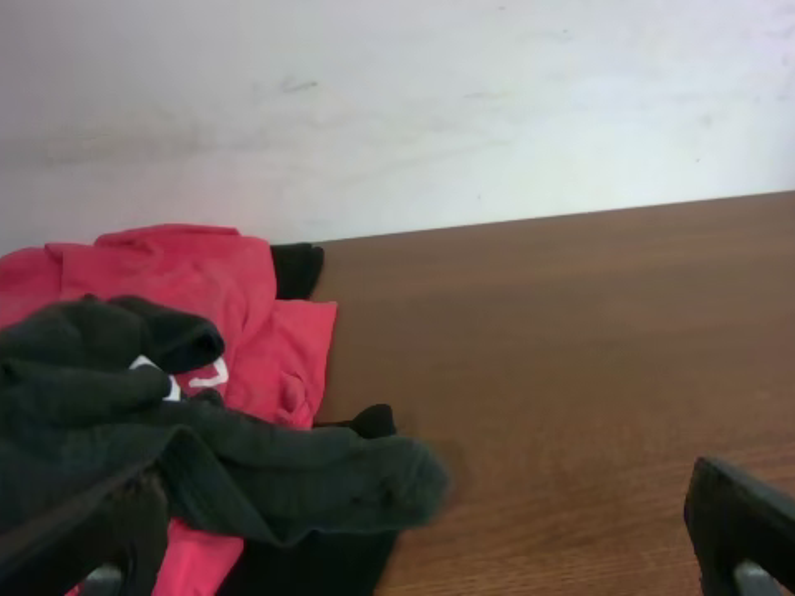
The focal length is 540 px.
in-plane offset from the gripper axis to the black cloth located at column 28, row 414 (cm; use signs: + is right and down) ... [-17.9, 7.9]
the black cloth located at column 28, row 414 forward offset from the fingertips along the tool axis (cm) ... 11.9
